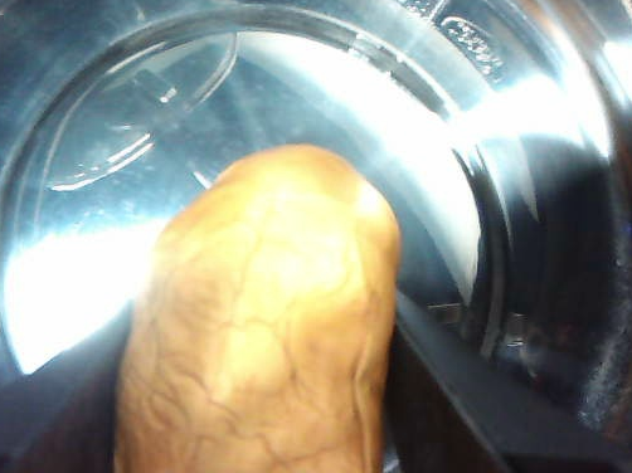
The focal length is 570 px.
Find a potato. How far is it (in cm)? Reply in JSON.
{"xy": [254, 362], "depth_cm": 8.0}
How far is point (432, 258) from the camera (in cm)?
15.4
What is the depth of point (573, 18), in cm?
11.5
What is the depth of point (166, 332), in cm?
8.6
